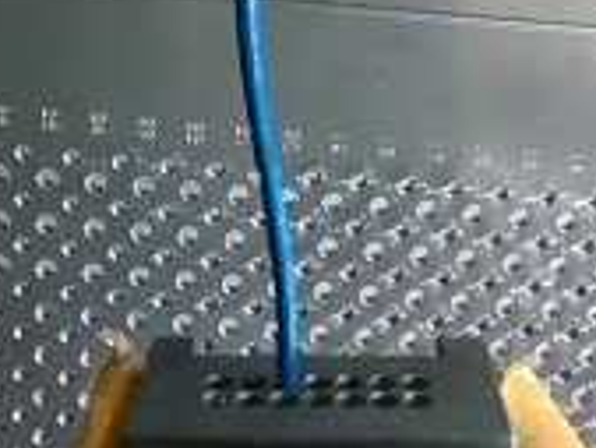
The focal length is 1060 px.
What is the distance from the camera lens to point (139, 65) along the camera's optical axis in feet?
1.414

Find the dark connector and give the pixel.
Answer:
[326, 393]

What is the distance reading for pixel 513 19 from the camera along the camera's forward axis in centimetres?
42.7

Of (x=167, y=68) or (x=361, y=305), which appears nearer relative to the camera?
(x=167, y=68)

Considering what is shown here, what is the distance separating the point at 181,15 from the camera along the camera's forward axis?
426 millimetres

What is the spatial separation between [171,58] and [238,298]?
0.106 m

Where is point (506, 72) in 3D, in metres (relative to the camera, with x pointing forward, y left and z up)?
(0.432, -0.084, 0.061)

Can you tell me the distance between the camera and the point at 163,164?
0.442 m

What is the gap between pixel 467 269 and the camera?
0.456 meters

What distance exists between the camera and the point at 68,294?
1.511ft

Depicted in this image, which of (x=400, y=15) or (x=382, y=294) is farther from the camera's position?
(x=382, y=294)

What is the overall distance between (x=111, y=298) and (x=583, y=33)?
8.88 inches

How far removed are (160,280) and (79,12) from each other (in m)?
0.116

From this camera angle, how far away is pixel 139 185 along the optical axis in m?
0.446

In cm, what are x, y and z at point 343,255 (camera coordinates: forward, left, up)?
(45.3, -2.0, -1.4)

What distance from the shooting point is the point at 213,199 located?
1.465ft

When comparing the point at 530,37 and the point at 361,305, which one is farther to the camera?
the point at 361,305
